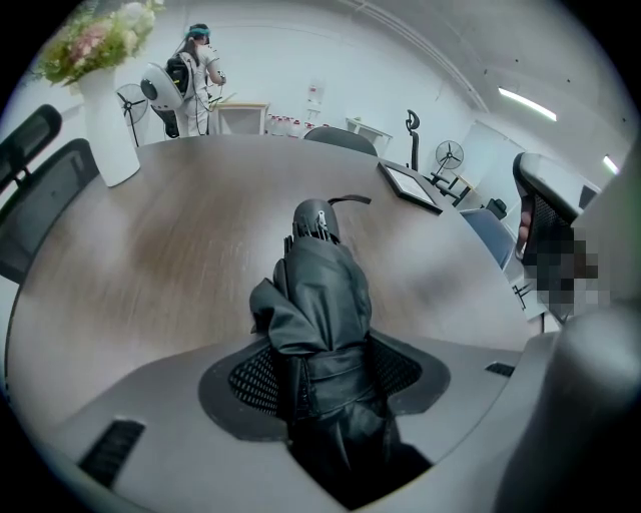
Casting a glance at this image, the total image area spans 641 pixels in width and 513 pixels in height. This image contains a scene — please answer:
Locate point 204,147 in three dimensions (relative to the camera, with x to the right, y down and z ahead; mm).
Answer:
(-286, -266, 271)

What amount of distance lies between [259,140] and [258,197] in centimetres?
29.9

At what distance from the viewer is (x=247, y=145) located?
30.9 centimetres

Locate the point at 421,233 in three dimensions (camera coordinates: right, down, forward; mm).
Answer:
(181, -39, 244)

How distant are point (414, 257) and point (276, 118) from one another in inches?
111.32

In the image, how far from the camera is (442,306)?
0.16 meters

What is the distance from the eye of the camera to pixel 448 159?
3045 millimetres

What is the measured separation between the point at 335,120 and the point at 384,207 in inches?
120.98

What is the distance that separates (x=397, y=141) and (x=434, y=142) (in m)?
1.21

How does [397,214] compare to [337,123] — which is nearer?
[397,214]

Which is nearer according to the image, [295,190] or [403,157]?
[295,190]

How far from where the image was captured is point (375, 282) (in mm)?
157

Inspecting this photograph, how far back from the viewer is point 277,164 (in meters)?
0.27

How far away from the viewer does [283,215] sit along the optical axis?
183 mm

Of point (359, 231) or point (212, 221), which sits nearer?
point (212, 221)

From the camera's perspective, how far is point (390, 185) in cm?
34.3

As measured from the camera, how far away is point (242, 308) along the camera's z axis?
11.0 centimetres
